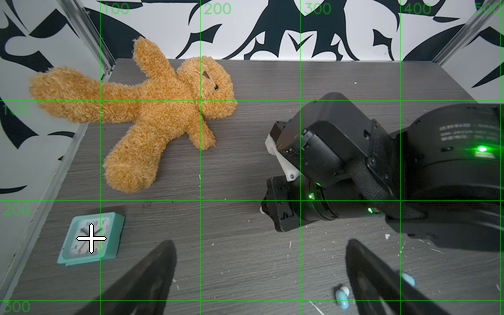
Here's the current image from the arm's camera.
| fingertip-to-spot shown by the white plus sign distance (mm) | 309 |
